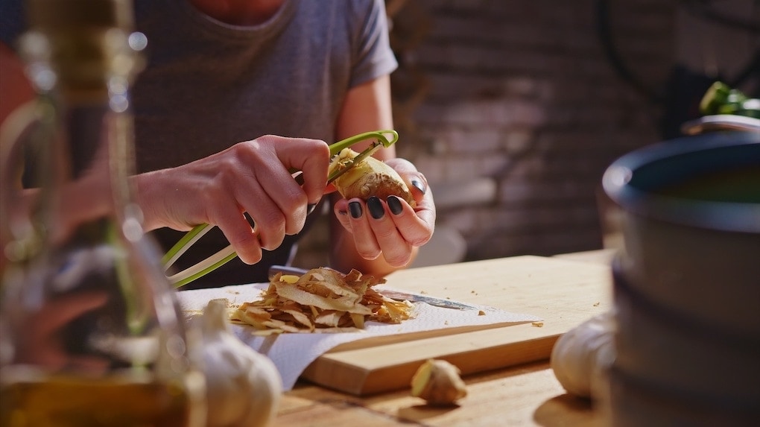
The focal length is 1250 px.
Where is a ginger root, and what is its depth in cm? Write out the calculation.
Pixel: (368, 179)
Endpoints: (330, 165), (413, 197)
Size in the image = √((413 − 330)² + (197 − 165)²) = 89 px
Physical size ≈ 6.7 cm
Depth = focal length × physical size / size in the image = 1250 × 6.7 / 89 = 94.1 cm
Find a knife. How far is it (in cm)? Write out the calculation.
Pixel: (386, 293)
Endpoints: (269, 268), (480, 309)
Size in the image = √((480 − 269)² + (309 − 268)²) = 215 px
Physical size ≈ 15.8 cm
Depth = focal length × physical size / size in the image = 1250 × 15.8 / 215 = 91.9 cm
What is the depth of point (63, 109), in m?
0.532
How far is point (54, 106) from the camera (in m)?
0.532
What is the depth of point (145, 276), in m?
0.551
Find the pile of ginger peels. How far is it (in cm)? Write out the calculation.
Pixel: (321, 303)
Endpoints: (232, 312), (411, 303)
Size in the image = √((411 − 232)² + (312 − 303)²) = 179 px
Physical size ≈ 11.9 cm
Depth = focal length × physical size / size in the image = 1250 × 11.9 / 179 = 83.1 cm
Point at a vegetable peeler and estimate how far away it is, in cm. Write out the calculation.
Pixel: (229, 250)
Endpoints: (168, 276), (391, 130)
Size in the image = √((391 − 168)² + (276 − 130)²) = 267 px
Physical size ≈ 19.3 cm
Depth = focal length × physical size / size in the image = 1250 × 19.3 / 267 = 90.4 cm
